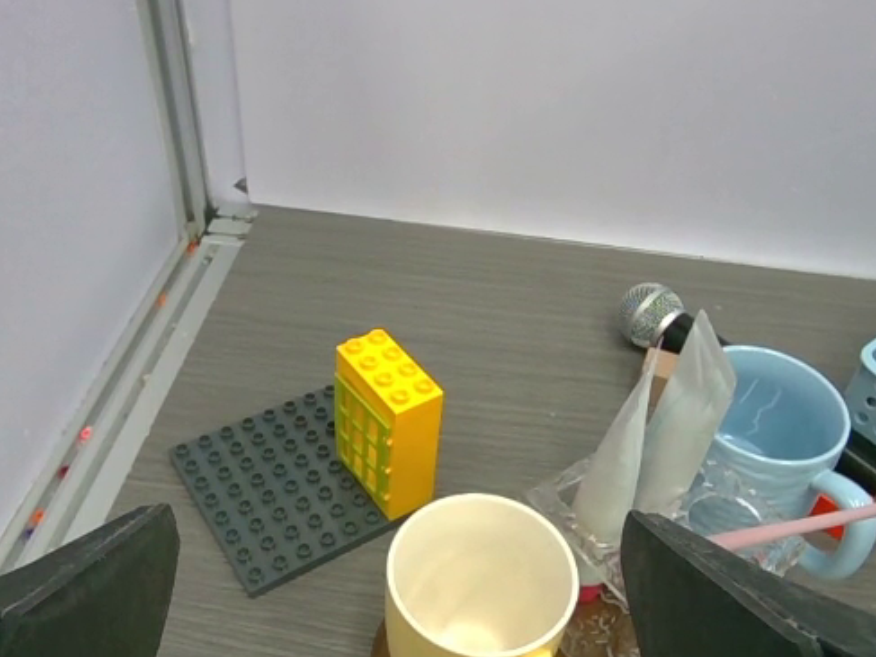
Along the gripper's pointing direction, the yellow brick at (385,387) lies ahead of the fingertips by 21.2 cm.
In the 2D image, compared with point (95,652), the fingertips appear higher.
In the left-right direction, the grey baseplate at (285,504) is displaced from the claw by 7.5 cm to the left.
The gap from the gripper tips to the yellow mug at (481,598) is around 25.6 cm.
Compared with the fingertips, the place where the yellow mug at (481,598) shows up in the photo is lower.
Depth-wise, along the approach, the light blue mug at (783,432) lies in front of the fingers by 21.9 cm.
